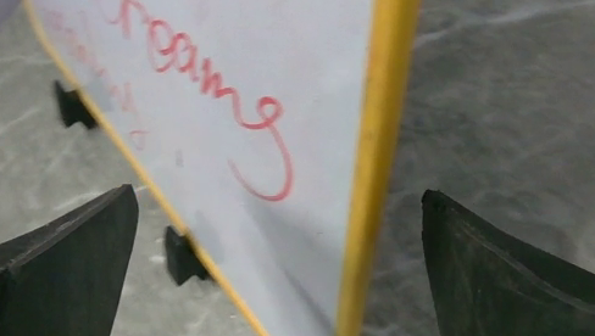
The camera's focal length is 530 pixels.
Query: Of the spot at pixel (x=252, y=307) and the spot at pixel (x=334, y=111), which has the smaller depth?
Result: the spot at pixel (x=334, y=111)
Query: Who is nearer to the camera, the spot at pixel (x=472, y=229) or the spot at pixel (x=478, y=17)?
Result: the spot at pixel (x=472, y=229)
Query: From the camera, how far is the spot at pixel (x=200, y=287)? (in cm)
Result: 27.5cm
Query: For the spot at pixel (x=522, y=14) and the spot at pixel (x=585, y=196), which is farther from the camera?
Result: the spot at pixel (x=522, y=14)
